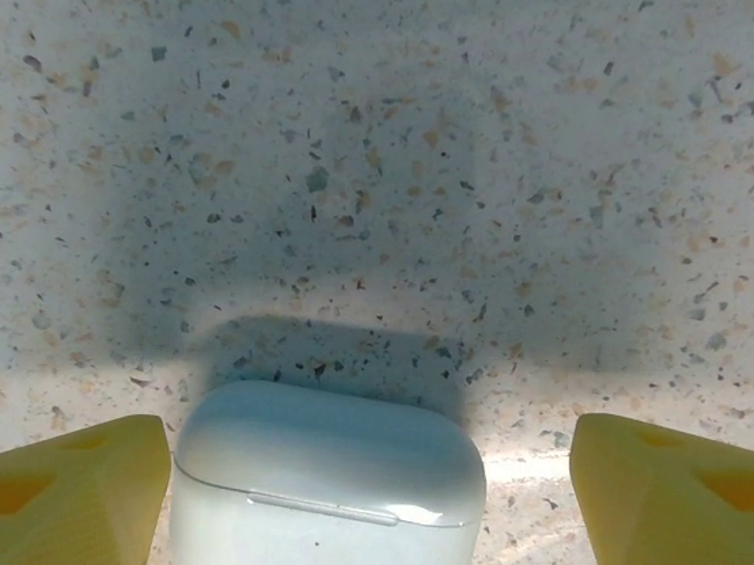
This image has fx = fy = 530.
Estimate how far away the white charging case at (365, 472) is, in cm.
9.8
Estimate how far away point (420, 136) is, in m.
0.102
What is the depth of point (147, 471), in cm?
8.6
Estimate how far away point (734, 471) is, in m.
0.070
